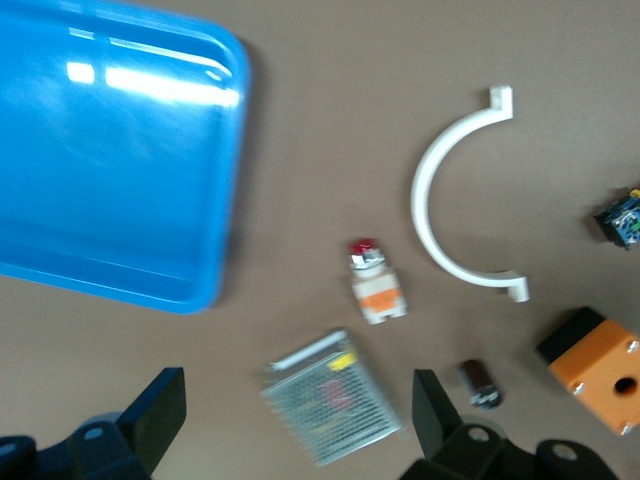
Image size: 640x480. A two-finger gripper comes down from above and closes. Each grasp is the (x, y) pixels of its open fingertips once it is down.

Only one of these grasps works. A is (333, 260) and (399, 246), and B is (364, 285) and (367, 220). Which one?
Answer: A

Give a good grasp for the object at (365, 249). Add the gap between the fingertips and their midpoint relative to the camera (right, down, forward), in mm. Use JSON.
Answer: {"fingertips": [[346, 289], [402, 268]], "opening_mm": 59, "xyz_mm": [50, 34, 383]}

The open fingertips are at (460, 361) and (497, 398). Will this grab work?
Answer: Yes

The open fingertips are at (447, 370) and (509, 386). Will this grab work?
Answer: Yes

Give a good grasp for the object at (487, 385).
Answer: [[454, 390], [501, 369]]

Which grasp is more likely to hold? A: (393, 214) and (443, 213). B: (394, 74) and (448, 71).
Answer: A

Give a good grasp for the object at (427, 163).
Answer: [[400, 214], [435, 208]]

